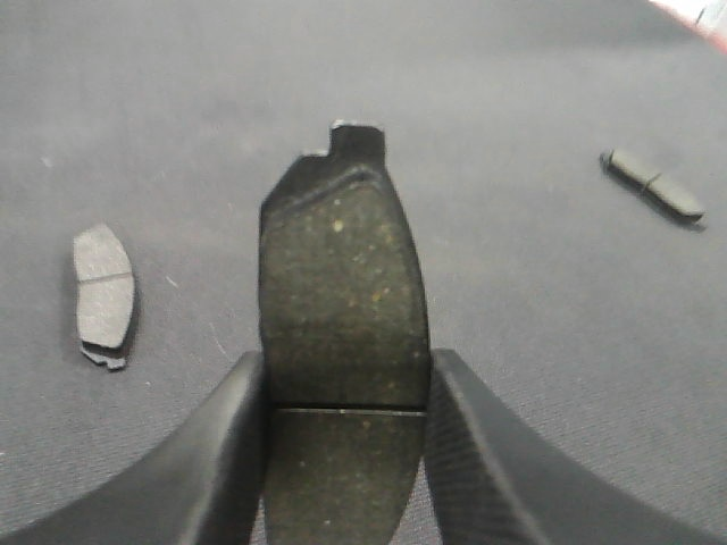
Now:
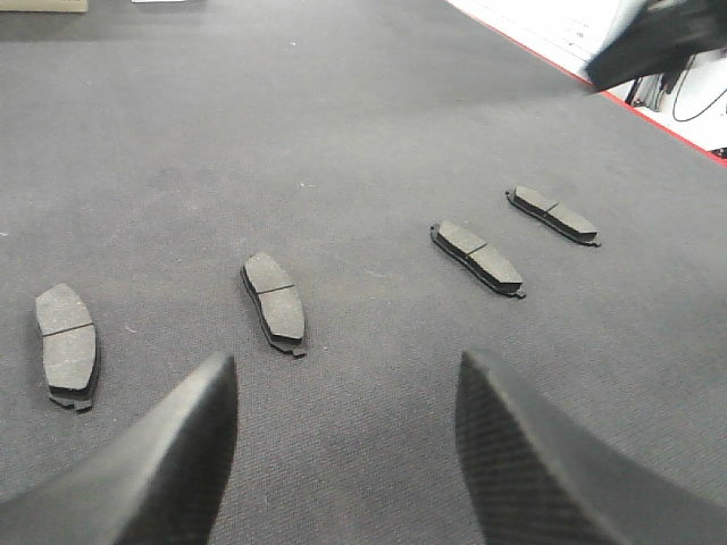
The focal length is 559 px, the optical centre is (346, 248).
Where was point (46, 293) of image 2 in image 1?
[85, 234]
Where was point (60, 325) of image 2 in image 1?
[97, 271]
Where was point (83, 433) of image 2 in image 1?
[114, 394]
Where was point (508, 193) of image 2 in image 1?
[602, 158]
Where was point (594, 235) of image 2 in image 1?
[700, 217]
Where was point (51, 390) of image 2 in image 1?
[84, 344]
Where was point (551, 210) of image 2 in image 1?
[652, 183]
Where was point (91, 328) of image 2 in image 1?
[129, 278]
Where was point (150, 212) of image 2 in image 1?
[202, 149]
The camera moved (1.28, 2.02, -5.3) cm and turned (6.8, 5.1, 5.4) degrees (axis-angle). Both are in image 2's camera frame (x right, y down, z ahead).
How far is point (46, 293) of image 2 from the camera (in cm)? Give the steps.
Same point in image 1: (85, 234)
Lens distortion: small
With the camera's turn undone = (85, 234) rotated by (-6.8, -5.1, -5.4) degrees = (23, 330)
Disparity in y = 330 − 293 = 37 px
Pixels from centre = 330 − 248 = 82 px
Depth = (focal length × move down − pixels from centre × move ahead) / disparity = (559 × 2.02 − 82 × (-5.3)) / 37 = (1129.18 − (-434.6)) / 37 = 1563.78 / 37 = 42.3 cm
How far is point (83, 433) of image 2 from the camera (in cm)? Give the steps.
Same point in image 1: (114, 394)
Lens distortion: small
With the camera's turn undone = (114, 394) rotated by (-6.8, -5.1, -5.4) degrees = (61, 501)
Disparity in y = 501 − 433 = 68 px
Pixels from centre = 501 − 248 = 253 px
Depth = (focal length × move down − pixels from centre × move ahead) / disparity = (559 × 2.02 − 253 × (-5.3)) / 68 = (1129.18 − (-1340.9)) / 68 = 2470.08 / 68 = 36.3 cm
